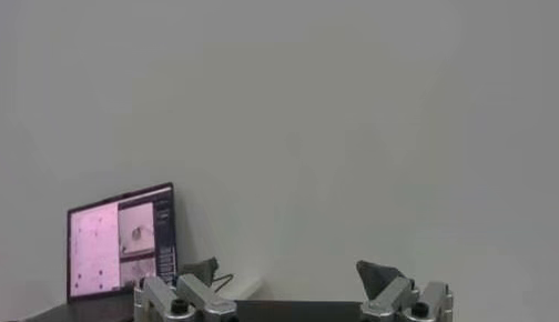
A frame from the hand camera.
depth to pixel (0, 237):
1124 mm
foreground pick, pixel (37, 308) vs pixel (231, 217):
Pixel (231, 217)
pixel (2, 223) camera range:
1123 mm
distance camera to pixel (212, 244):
854 mm
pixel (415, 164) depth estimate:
702 mm
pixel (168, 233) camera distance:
848 mm
